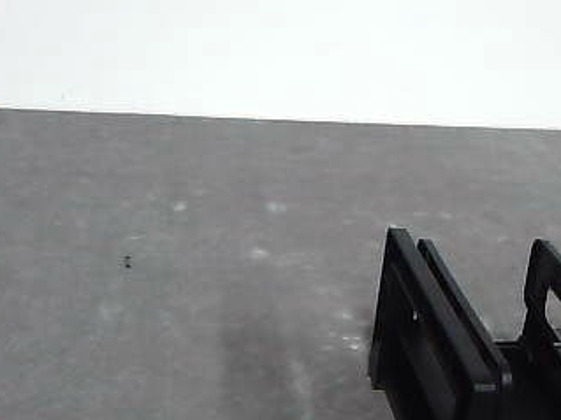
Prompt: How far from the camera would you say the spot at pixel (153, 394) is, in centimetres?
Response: 35.7 cm

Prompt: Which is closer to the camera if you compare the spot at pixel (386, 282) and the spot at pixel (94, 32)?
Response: the spot at pixel (386, 282)

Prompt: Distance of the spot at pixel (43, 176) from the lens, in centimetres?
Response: 58.5 cm

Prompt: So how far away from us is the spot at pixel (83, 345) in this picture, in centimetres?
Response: 39.2 cm

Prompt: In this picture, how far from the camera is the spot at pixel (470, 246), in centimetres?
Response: 51.7 cm

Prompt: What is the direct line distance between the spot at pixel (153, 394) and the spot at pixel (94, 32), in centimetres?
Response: 42.5 cm

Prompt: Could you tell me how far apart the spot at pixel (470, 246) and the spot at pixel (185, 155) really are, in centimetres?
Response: 24.2 cm

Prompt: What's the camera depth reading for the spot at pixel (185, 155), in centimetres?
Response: 63.9 cm

